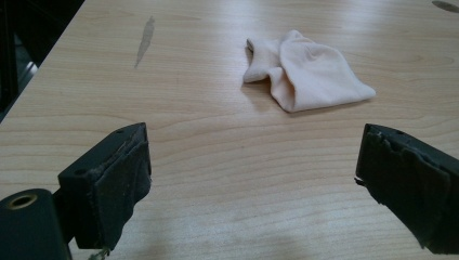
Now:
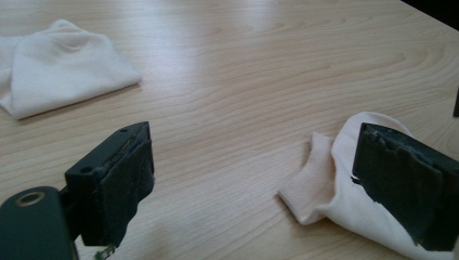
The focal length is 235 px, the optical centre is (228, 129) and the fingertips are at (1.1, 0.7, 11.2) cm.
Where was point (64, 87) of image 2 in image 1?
[320, 91]
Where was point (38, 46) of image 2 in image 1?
[295, 51]
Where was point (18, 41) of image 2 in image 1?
[280, 46]
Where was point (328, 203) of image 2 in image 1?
out of view
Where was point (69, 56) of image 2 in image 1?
[311, 64]
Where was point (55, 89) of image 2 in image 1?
[317, 92]
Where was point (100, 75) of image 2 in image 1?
[345, 86]
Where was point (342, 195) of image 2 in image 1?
out of view
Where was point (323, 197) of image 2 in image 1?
out of view
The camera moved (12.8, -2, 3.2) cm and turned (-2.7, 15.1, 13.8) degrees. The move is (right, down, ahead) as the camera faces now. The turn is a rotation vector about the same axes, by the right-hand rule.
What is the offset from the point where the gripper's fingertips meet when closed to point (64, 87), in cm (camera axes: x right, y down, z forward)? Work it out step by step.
In image 1: (320, 91)
Lens distortion: small
Corrected for the turn = (320, 91) rotated by (2.7, -15.1, -13.8) degrees = (243, 69)
Parallax in x = 243 - 64 = 179 px
Pixels from centre = 243 - 228 = 15 px
Depth = (focal length · move right - pixels from centre · move ahead) / parallax = (235 · 12.8 - 15 · 3.2) / 179 = (3008 - 48) / 179 = 2960 / 179 = 16.5 cm
Right of the camera = (x - centre x) · depth / focal length = (64 - 228) · 16.5 / 235 = -11.5 cm
Down from the camera = (y - centre y) · depth / focal length = (87 - 129) · 16.5 / 235 = -2.9 cm
From the fingertips = (right, down, depth) - fingertips = (-11.5, -2.9, 16.5) - (1.1, 0.7, 11.2) = (-12.6, -3.6, 5.3) cm
Between the fingers? no
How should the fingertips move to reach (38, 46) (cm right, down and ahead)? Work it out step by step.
In image 1: (295, 51)
Lens distortion: small
Corrected for the turn = (295, 51) rotated by (2.7, -15.1, -13.8) degrees = (211, 35)
Parallax in x = 211 - 38 = 173 px
Pixels from centre = 211 - 228 = -17 px
Depth = (focal length · move right - pixels from centre · move ahead) / parallax = (235 · 12.8 - (-17) · 3.2) / 173 = (3008 - (-54.4)) / 173 = 3062.4 / 173 = 17.7 cm
Right of the camera ≈ -14.5 cm
Down from the camera ≈ -6.4 cm
From the fingertips = (right, down, depth) - fingertips = (-14.5, -6.4, 17.7) - (1.1, 0.7, 11.2) = (-15.6, -7.1, 6.5) cm
Between the fingers? no
